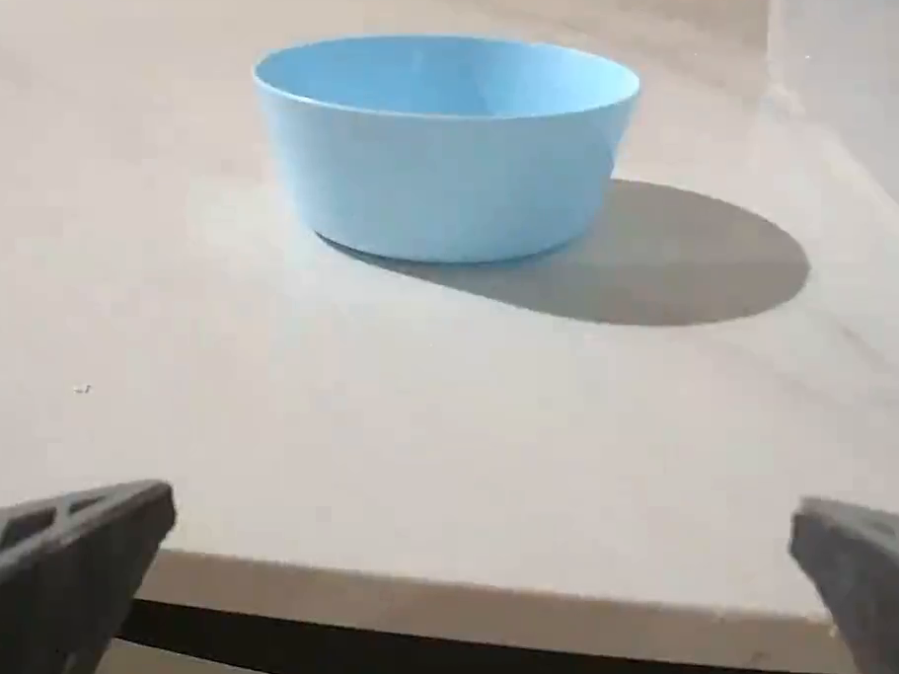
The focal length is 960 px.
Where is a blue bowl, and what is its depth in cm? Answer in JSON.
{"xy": [442, 143], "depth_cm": 24.6}
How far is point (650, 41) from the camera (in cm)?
63.5
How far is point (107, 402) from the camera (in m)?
0.199
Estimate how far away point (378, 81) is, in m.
0.342
